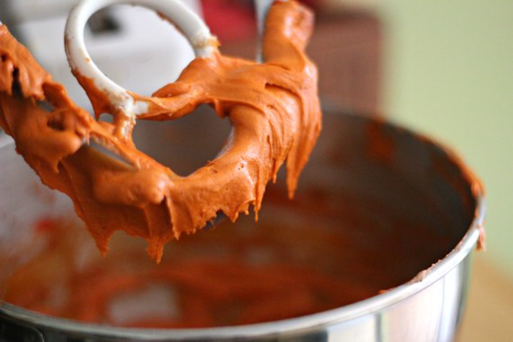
Say the depth of the brown blurred object near x=338, y=58.
It's roughly 91.5 centimeters from the lens.

